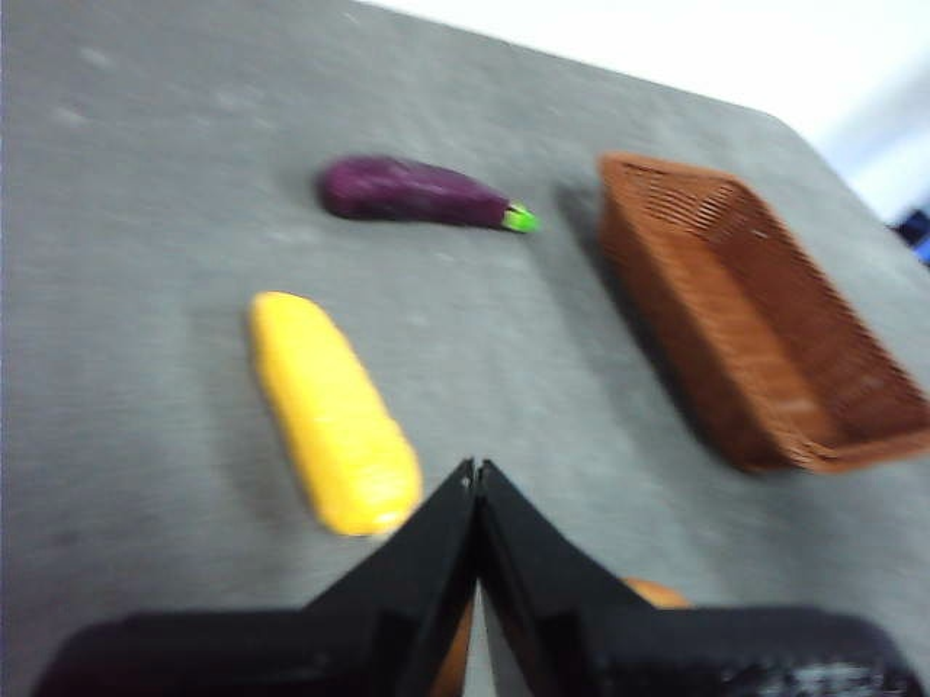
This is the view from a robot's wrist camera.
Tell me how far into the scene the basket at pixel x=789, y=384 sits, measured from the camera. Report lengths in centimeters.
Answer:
~53.4 centimeters
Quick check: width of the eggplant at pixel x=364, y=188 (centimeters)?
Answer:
~3.6 centimeters
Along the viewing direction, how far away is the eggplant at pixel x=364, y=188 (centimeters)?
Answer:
~42.0 centimeters
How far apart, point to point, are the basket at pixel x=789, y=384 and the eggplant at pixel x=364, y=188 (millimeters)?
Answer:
~368 millimeters
